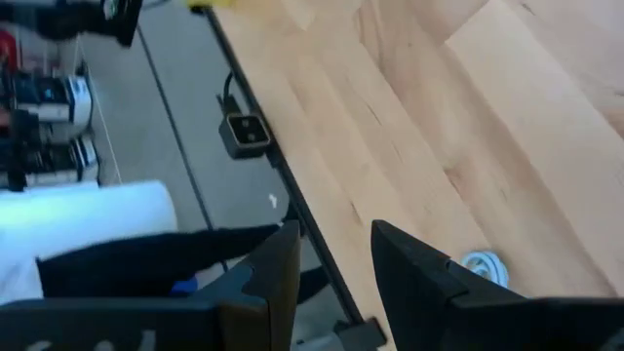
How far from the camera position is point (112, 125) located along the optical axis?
143.76 inches

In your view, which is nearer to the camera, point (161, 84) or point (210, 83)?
point (210, 83)

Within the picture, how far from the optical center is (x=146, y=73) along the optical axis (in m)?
2.76

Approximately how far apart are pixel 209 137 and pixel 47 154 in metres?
3.31

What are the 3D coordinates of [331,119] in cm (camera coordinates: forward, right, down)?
(31.4, 2.2, -5.8)

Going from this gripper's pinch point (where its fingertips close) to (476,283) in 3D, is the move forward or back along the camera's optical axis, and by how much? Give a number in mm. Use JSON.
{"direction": "back", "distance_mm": 46}

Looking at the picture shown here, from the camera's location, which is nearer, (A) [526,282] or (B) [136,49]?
(A) [526,282]

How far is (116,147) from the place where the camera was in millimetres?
3625

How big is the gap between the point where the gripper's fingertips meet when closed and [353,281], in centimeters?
22.9

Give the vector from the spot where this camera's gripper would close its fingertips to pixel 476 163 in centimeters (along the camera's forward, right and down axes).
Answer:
(11.7, 10.9, -2.9)

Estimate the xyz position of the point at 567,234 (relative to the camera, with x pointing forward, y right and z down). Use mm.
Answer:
(194, 160, 35)

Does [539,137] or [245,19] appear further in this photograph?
[245,19]

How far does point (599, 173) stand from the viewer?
18.0 centimetres

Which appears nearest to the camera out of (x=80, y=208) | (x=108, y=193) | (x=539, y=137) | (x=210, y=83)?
(x=539, y=137)

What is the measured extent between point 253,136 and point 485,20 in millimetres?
241

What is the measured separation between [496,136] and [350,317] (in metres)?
0.22

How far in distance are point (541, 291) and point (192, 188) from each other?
7.841 ft

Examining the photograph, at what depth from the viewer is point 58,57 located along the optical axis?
5.04 meters

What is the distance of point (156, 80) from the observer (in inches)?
103.22

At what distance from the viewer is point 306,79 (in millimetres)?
331

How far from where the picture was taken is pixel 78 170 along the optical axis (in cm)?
413.0

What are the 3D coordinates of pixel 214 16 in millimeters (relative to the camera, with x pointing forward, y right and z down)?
(437, -132, -225)

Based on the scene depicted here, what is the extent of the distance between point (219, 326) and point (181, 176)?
2.64m

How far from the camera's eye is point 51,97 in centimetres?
398.3

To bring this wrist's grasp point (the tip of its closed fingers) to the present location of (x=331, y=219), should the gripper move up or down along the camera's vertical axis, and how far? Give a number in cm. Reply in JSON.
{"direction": "down", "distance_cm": 2.5}

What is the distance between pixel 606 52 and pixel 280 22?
281 millimetres

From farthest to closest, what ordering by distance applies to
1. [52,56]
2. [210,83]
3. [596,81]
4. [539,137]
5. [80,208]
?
[52,56]
[80,208]
[210,83]
[539,137]
[596,81]
